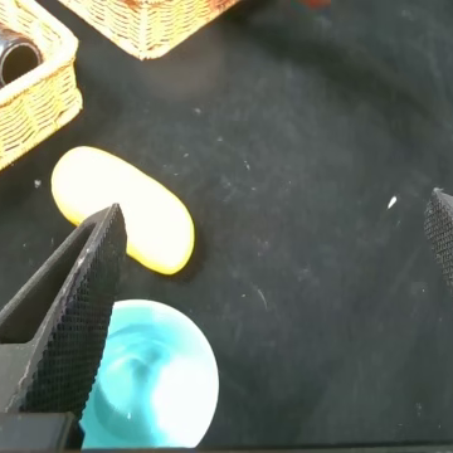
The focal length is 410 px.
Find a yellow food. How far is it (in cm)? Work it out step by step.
Position in the image: (97, 181)
Opposite edges: (56, 167), (192, 247)
Apparent size = sqrt((192 - 56)^2 + (247 - 167)^2) = 158 px
True size: about 11.2 cm
Distance = focal length * true size / apparent size = 410 * 11.2 / 158 = 29.1 cm
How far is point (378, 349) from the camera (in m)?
0.321
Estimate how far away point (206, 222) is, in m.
0.337
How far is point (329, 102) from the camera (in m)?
0.433
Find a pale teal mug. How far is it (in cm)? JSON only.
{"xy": [151, 404], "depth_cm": 26.2}
